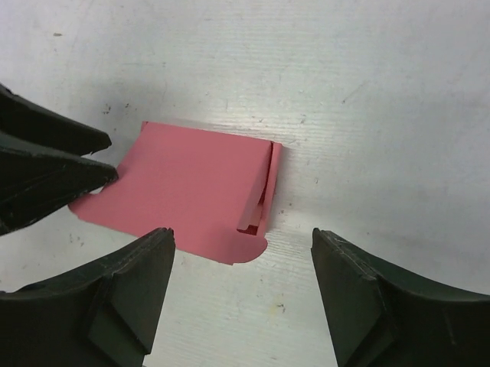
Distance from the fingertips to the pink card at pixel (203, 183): 3.2 in.
